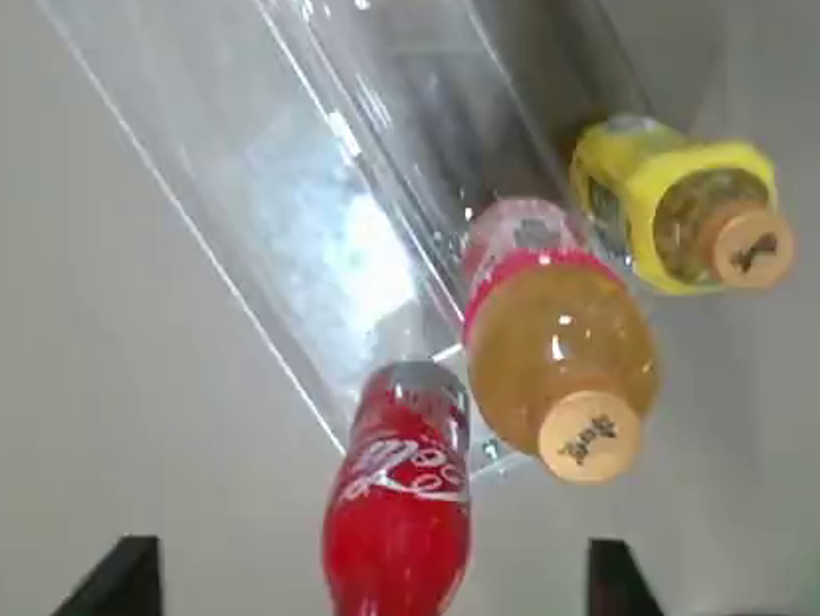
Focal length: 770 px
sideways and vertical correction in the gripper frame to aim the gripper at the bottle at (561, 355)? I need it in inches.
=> right: 2.0 in / up: 1.0 in
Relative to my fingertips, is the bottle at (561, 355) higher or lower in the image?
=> higher
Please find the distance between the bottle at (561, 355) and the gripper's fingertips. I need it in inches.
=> 4.0 in
